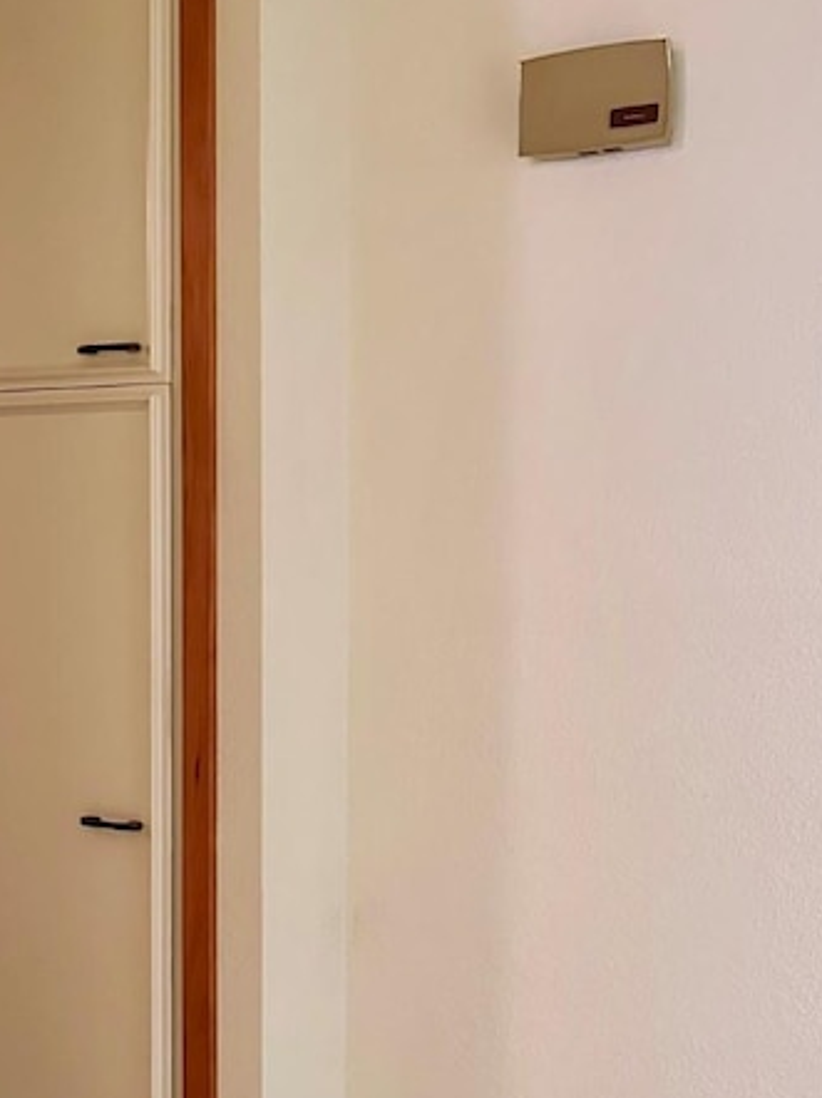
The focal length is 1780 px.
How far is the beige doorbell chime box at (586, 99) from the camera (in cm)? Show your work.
Endpoints: (518, 96), (673, 96)
True size ≈ 19.6 cm
Size in the image = 673 − 518 = 155 px
Depth = focal length × true size / size in the image = 1780 × 19.6 / 155 = 225.1 cm
